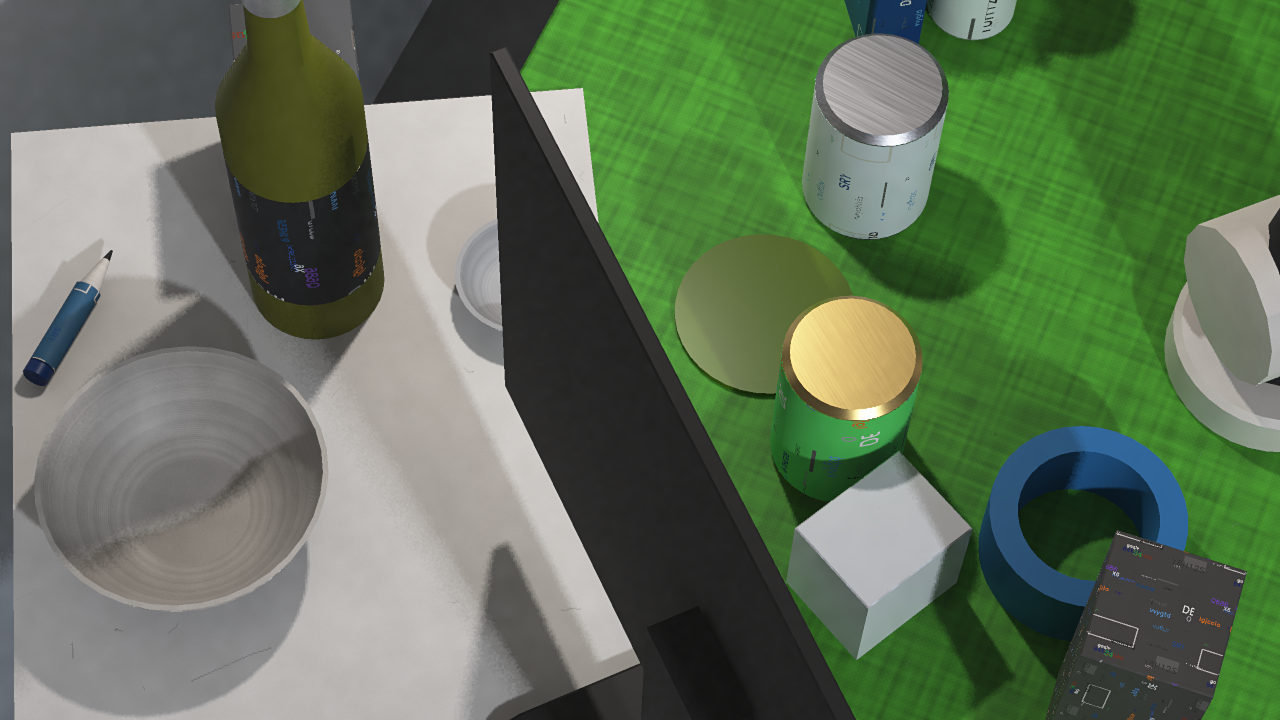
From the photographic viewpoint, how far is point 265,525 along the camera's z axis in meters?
1.552

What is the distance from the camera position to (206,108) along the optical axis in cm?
226.5

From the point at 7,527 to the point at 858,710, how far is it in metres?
0.913

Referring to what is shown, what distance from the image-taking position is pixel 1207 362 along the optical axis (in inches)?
62.21

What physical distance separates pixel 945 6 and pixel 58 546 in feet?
2.001

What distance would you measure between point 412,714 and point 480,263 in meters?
0.271

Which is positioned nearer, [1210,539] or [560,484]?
[560,484]

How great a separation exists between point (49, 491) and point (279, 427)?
0.128 meters

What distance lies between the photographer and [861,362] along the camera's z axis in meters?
1.491

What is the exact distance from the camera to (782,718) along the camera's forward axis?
3.844 feet

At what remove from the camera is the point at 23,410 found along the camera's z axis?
1.588m

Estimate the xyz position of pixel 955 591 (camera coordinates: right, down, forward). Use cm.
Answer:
(17.2, 12.6, 155.1)

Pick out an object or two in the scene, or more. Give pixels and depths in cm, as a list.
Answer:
- can [843,393]: 148.2 cm
- marker [66,325]: 159.6 cm

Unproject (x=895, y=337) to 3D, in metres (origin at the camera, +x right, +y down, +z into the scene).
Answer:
(0.134, -0.012, 1.498)

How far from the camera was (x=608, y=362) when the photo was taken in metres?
1.234

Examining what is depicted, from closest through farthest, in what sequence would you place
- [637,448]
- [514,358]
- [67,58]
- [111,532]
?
[637,448], [514,358], [111,532], [67,58]

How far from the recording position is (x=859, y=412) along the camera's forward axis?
1478 millimetres

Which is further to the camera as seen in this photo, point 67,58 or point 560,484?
point 67,58
